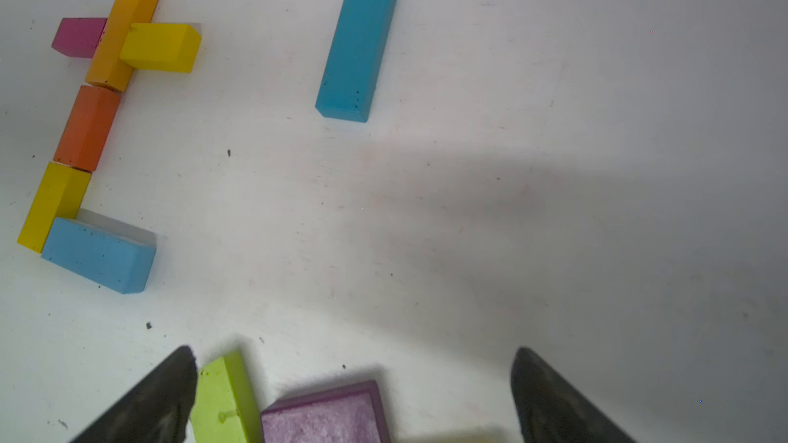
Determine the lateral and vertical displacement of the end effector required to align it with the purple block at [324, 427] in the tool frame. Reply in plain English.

In the plane at right angles to the fingers, the tool must move to align with the purple block at [324, 427] by 1.0 centimeters to the left and 7.7 centimeters down.

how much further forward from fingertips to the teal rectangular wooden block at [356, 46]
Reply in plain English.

The axial distance from the jaws to the teal rectangular wooden block at [356, 46] is 14.3 centimeters.

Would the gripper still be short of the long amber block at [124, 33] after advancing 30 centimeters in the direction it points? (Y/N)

N.

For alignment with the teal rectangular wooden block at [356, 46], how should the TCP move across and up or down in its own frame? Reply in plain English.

To center the teal rectangular wooden block at [356, 46] on the tool axis, the gripper moves 0.5 centimeters to the right and 6.6 centimeters up.

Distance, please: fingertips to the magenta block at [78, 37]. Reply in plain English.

The magenta block at [78, 37] sits 33.2 centimeters from the gripper's fingertips.

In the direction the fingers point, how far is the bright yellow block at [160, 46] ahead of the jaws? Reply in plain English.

The gripper's remaining advance to be level with the bright yellow block at [160, 46] is 19.5 centimeters.

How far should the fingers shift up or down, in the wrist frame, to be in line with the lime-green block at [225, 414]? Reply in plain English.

In the end effector frame, the vertical misalignment between the approach axis and the lime-green block at [225, 414] is 8.7 centimeters down.

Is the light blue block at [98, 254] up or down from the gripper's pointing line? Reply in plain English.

To aim directly at the light blue block at [98, 254], the end effector must shift, in its own frame, down.

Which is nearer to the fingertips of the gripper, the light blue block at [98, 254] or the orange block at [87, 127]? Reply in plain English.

Of the light blue block at [98, 254] and the orange block at [87, 127], the fingers are closer to the light blue block.

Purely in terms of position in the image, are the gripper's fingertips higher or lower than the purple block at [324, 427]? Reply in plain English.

In the image, the gripper's fingertips appear higher than the purple block at [324, 427].

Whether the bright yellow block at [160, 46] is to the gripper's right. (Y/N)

N.

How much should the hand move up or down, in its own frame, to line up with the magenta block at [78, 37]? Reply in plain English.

The gripper's vertical error to the magenta block at [78, 37], expressed in its own frame, is 6.4 centimeters up.

